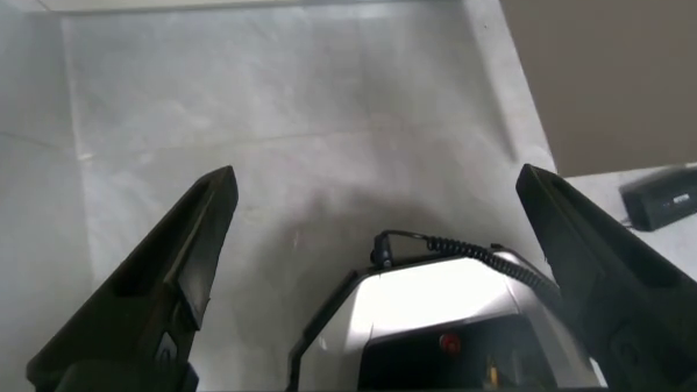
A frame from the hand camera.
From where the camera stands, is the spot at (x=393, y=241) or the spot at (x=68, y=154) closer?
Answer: The spot at (x=393, y=241).
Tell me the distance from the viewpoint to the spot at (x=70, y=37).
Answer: Roughly 729 millimeters.
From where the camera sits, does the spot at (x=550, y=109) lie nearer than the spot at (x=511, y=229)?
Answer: Yes.
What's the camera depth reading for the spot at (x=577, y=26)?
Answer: Roughly 599 millimeters.
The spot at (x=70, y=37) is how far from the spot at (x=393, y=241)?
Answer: Roughly 725 millimeters.
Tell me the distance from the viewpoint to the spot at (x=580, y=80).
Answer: Roughly 628 millimeters.
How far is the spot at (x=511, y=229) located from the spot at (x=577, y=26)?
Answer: Roughly 426 millimeters.
